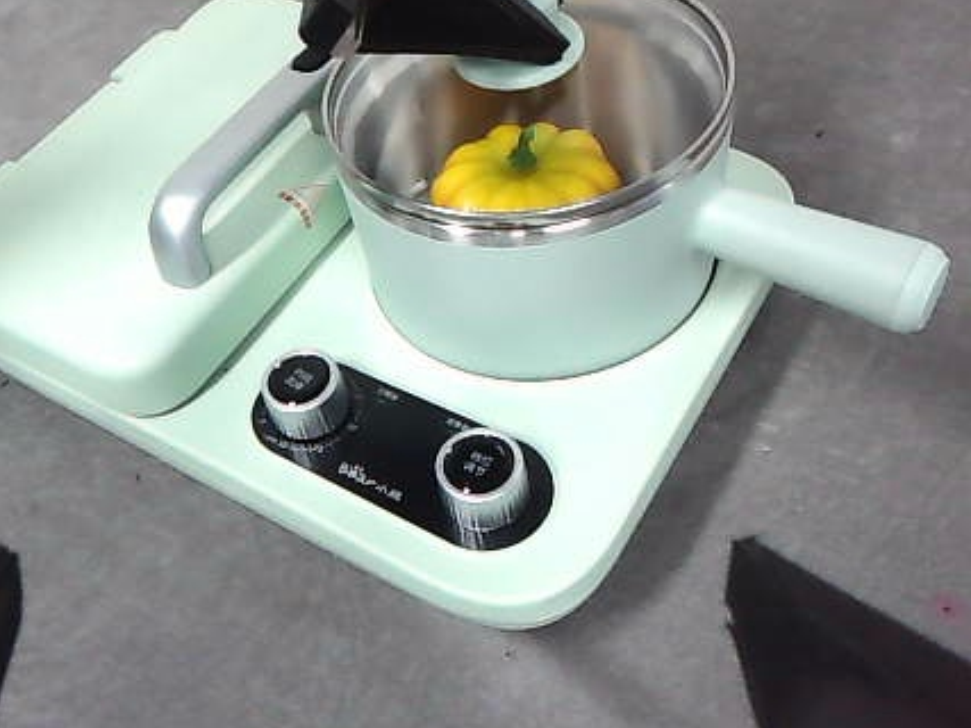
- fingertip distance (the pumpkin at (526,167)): 12.7 in
